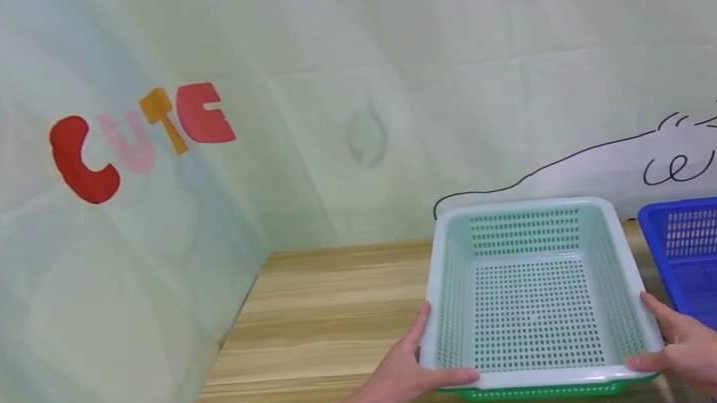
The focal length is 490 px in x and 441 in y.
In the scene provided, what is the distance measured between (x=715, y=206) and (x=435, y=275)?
1.386 ft

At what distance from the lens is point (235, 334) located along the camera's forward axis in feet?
2.58

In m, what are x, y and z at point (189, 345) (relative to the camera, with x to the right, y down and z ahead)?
(-0.222, 0.217, 0.710)

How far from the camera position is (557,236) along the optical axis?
718mm

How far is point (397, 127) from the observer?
755 mm

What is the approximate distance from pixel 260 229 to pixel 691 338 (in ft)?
2.32

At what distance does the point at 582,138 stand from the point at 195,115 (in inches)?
22.18

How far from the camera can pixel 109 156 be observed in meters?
0.66

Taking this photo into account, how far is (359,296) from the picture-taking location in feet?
2.63

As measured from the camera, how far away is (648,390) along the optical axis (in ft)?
1.68

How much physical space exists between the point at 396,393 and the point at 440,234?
0.979ft

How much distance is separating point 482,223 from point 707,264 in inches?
13.96

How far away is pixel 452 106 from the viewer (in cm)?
71.6

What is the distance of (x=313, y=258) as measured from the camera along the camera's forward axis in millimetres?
901

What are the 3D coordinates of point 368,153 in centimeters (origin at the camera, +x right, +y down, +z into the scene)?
(1.8, -8.2, 79.2)

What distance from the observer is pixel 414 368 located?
497 mm

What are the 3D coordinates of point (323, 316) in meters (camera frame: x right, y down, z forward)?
(-0.053, 0.198, 0.779)
